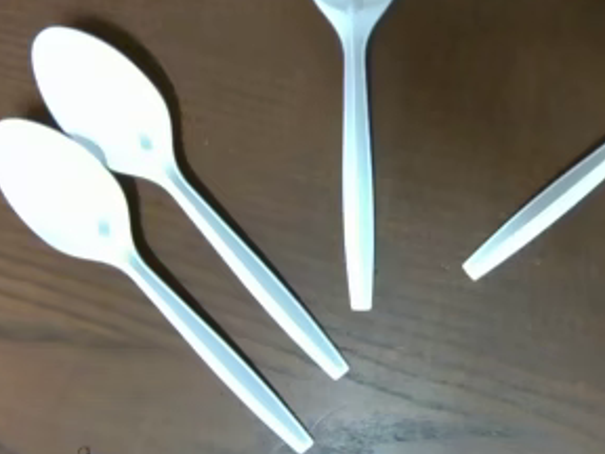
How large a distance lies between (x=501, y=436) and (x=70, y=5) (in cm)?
23.7

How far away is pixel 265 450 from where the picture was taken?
10.86 inches

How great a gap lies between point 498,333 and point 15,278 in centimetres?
19.4

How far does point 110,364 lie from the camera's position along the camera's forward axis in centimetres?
29.0

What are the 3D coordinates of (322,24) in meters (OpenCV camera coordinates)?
(0.009, -0.077, 0.266)

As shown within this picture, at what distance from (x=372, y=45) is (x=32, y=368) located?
188 mm

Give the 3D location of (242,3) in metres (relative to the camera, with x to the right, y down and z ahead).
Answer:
(-0.021, -0.085, 0.274)

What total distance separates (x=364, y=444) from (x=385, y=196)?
0.321 ft

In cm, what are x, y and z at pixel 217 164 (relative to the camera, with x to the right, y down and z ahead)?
(-3.1, -2.4, 27.7)

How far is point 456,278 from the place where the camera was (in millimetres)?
256

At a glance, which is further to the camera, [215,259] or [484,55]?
[215,259]

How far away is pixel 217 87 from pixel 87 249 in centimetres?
8.0

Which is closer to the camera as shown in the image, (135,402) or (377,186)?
(377,186)

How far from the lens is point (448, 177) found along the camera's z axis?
0.26 m

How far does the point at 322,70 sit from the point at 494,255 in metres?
0.10

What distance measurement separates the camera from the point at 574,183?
24.2cm

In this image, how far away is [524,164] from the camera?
0.818ft

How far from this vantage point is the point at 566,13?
0.24 m

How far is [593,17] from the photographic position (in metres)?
0.24

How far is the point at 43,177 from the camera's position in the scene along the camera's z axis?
0.925 ft

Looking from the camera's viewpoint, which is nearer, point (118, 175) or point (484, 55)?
point (484, 55)
